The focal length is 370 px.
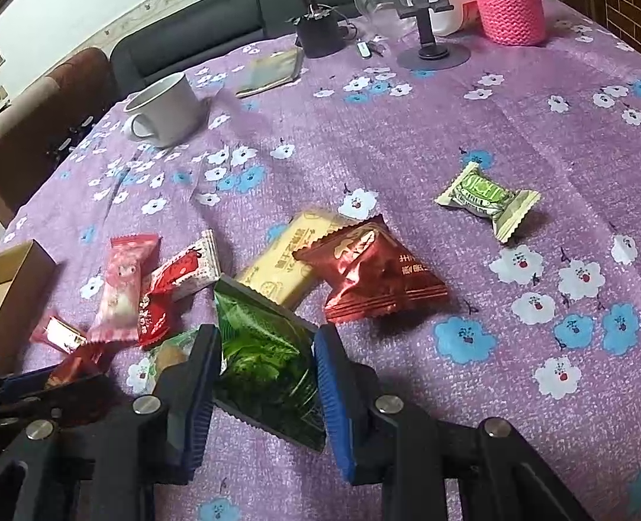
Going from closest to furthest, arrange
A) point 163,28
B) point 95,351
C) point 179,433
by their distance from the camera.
point 179,433 < point 95,351 < point 163,28

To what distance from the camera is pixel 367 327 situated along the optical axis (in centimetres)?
16.8

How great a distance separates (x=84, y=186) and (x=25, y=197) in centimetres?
110.7

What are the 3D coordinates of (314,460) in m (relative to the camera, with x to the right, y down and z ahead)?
(0.000, 0.082, 0.133)

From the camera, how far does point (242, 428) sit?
15.1cm

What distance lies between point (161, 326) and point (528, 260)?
20.0 cm

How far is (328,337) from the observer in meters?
0.112

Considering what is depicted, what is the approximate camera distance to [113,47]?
1453 mm

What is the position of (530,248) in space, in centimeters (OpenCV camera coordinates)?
(10.8, -0.5, 16.5)

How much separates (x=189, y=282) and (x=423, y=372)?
142 mm

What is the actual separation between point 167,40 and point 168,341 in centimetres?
156.4

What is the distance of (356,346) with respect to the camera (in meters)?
0.163

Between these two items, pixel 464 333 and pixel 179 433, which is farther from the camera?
pixel 464 333

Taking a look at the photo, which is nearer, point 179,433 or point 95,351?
point 179,433

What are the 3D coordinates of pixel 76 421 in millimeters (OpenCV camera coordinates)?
(-113, 81, 134)

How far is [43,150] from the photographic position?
3.759 ft

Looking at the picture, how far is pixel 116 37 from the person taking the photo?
55.59 inches

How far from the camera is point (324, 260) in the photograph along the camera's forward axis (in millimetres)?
176

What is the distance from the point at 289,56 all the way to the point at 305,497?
49.1cm

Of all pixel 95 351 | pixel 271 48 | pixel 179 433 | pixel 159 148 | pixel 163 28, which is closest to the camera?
pixel 179 433

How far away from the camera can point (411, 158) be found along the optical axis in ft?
0.775

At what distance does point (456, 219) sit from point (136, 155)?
15.18 inches

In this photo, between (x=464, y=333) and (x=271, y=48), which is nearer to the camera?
(x=464, y=333)
